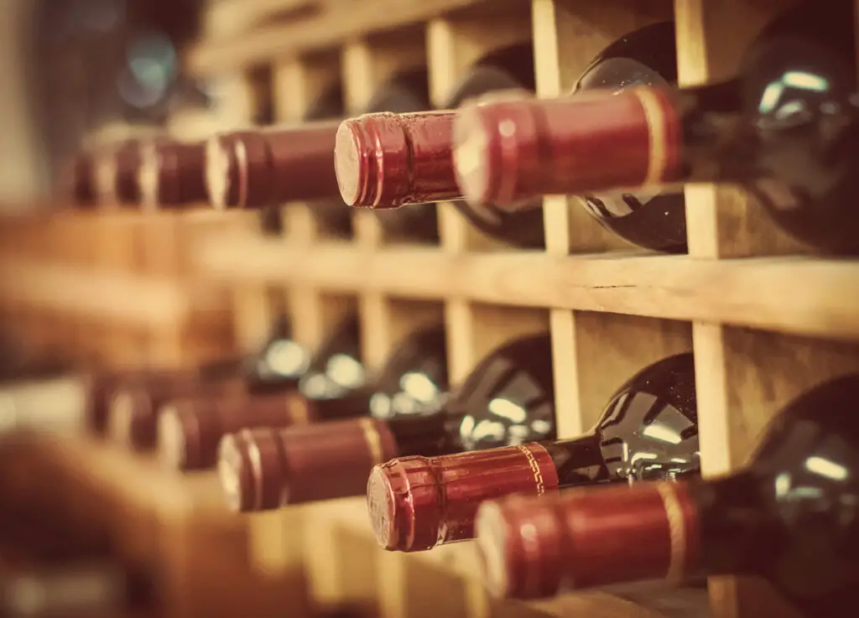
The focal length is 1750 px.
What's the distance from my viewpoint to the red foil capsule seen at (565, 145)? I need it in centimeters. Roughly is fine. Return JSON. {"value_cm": 45}
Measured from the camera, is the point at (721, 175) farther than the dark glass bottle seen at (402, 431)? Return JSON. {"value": false}
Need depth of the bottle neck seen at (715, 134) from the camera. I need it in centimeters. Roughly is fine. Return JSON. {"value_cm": 48}
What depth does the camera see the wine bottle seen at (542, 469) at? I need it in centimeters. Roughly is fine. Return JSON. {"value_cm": 53}
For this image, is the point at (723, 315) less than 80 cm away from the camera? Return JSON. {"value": true}
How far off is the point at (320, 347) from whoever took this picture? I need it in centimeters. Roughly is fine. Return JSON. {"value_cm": 78}
